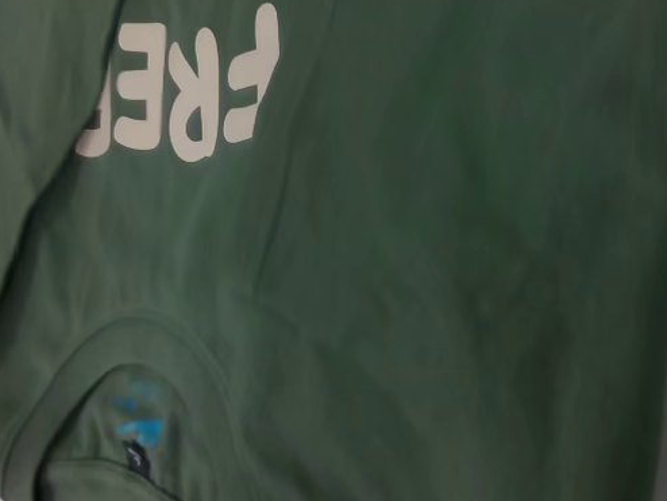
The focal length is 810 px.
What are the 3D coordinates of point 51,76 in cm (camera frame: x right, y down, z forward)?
(-14.0, -8.7, 41.5)

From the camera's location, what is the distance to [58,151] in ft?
1.37

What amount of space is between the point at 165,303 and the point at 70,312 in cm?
9.1

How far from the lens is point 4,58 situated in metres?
0.45

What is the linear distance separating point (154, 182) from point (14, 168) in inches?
4.81

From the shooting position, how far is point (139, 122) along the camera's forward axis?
0.37 m

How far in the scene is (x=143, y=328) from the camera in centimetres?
36.8

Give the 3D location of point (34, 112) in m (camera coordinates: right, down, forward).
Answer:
(-0.153, -0.071, 0.428)

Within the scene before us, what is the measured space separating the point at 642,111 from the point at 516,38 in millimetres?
39

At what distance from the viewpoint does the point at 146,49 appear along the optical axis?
0.36 meters

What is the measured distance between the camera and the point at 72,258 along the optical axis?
0.42 m

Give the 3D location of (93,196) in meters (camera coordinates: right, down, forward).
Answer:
(-0.116, -0.026, 0.405)

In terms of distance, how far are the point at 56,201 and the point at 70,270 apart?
38 mm

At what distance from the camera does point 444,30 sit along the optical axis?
0.23m

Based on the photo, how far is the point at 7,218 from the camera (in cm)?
45.1

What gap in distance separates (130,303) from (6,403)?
13.3 cm

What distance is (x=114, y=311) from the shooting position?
0.39 m
